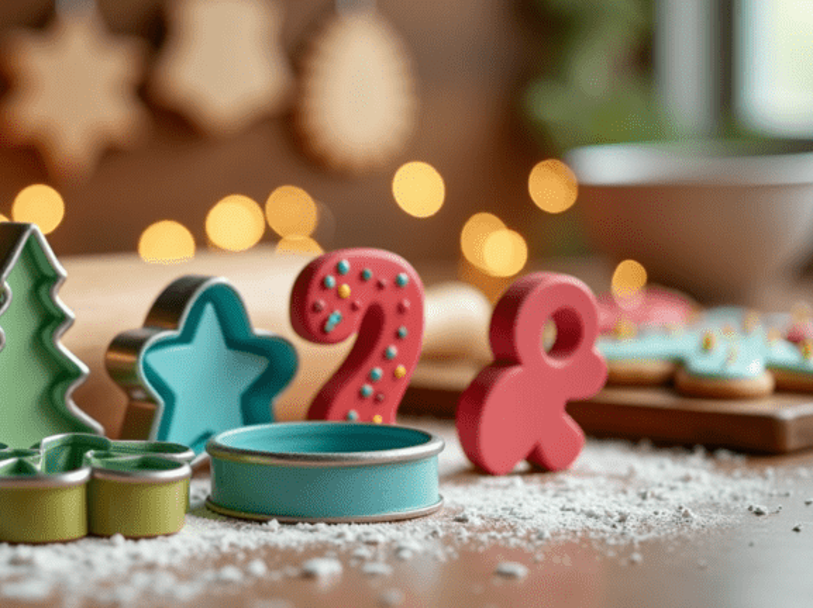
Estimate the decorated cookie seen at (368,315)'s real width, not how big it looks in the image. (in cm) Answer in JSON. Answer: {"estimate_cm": 3.9}
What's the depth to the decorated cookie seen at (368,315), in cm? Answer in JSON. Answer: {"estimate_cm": 66.9}
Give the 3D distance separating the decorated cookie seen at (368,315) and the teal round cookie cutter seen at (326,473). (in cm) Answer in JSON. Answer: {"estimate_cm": 9.0}
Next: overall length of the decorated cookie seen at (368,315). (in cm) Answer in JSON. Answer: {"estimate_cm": 5.5}
